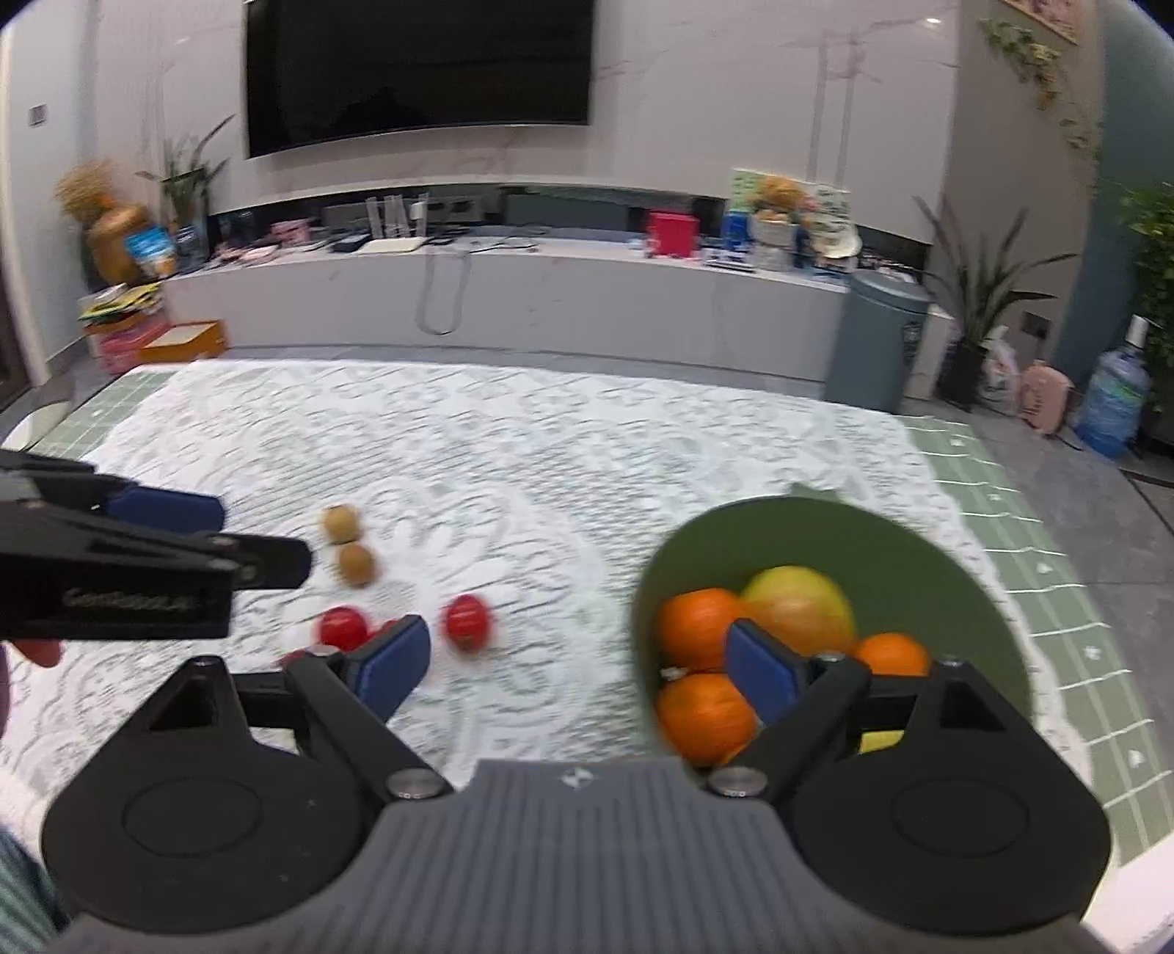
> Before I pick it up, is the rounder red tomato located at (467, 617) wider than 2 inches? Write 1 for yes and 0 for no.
0
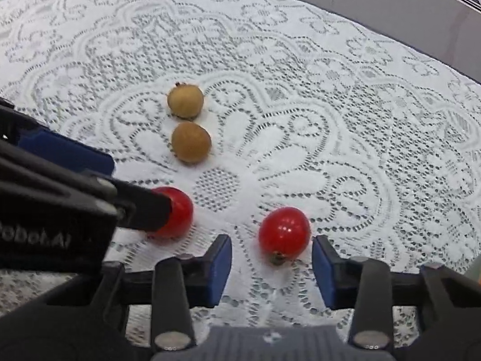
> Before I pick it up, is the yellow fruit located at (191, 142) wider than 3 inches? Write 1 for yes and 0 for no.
0
